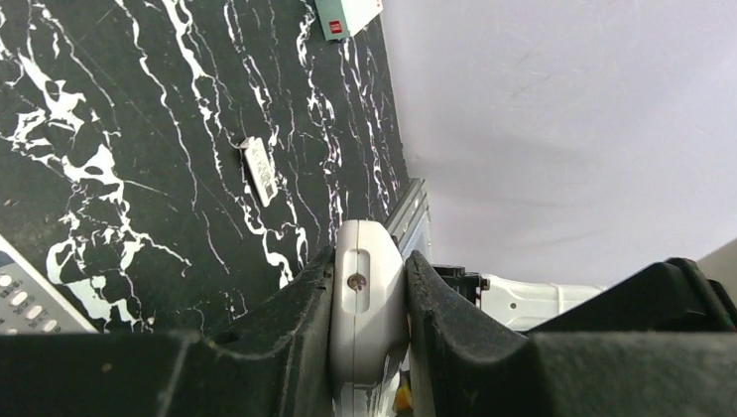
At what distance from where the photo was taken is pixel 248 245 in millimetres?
347

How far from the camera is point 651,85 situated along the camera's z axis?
59.4cm

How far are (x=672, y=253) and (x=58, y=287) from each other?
828mm

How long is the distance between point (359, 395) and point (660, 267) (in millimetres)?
125

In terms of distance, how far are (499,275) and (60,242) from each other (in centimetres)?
76.8

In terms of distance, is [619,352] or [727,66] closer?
[619,352]

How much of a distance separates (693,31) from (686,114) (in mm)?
114

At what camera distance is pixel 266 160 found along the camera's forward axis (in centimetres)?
35.9

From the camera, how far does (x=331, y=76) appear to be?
0.481 m

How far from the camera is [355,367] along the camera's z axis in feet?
0.343

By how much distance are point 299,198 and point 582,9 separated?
1.578 feet

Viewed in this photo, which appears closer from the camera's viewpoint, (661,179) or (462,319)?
(462,319)

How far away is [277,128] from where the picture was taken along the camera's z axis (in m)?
0.383

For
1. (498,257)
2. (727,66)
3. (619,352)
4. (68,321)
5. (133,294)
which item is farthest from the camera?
(498,257)

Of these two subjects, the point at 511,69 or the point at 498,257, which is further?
the point at 498,257

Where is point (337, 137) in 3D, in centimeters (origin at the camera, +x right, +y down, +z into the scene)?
(-3.5, -8.1, 49.2)

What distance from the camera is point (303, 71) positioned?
0.424 meters

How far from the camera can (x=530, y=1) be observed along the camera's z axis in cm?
60.1

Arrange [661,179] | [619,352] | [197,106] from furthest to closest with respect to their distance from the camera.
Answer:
[661,179]
[197,106]
[619,352]

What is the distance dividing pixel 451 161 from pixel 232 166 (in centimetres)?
50.9

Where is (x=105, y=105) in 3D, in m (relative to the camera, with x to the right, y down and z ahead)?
(-0.144, -0.056, 0.235)

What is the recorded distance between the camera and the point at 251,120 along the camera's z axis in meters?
0.351

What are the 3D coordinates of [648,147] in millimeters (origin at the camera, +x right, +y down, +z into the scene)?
(426, -93, 635)
